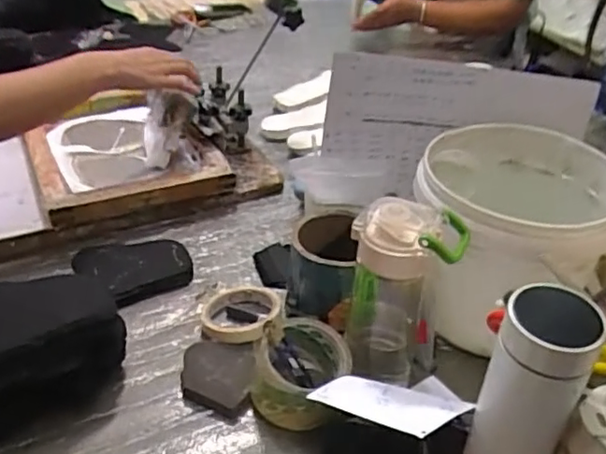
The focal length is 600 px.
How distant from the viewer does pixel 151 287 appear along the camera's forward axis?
0.735 meters

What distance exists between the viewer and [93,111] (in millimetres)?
1021

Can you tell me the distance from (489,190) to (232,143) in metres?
0.476

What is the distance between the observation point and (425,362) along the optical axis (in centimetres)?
65.8

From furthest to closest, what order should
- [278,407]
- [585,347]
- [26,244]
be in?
[26,244], [278,407], [585,347]

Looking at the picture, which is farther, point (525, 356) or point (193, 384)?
point (193, 384)

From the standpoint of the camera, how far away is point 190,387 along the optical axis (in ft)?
2.025

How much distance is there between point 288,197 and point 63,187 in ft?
1.087

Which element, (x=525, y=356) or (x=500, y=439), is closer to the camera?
(x=525, y=356)

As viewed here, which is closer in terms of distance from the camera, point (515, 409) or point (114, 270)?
point (515, 409)

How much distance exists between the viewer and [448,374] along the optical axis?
0.675 m

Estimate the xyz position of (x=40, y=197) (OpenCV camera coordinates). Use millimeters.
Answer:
(-352, -40, 797)

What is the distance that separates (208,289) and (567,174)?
446 millimetres

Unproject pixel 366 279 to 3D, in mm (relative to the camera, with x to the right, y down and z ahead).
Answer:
(67, 56, 640)

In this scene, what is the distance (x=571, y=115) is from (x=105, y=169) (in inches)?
25.84

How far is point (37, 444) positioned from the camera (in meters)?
0.563

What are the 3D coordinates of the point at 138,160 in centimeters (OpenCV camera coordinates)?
(-25.2, -10.3, 91.4)

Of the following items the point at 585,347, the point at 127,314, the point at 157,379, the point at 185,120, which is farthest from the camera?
the point at 185,120

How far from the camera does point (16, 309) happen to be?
57.3 cm

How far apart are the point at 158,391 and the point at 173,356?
0.149 feet

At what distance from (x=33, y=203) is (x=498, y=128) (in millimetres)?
624

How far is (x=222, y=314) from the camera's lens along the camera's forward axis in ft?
2.358

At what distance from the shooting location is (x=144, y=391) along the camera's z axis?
0.624 meters
